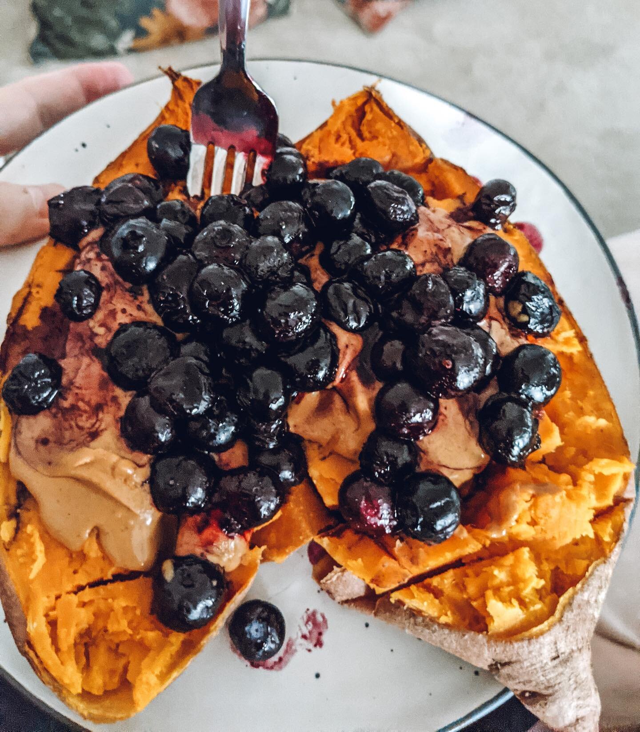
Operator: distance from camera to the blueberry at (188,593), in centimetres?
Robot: ~18.5 cm
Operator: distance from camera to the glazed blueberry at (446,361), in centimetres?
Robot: ~17.6 cm
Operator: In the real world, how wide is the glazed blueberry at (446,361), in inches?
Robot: ~0.7 in
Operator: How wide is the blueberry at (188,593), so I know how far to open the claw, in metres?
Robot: ~0.017 m
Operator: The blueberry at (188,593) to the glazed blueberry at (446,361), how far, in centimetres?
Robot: ~8.2 cm
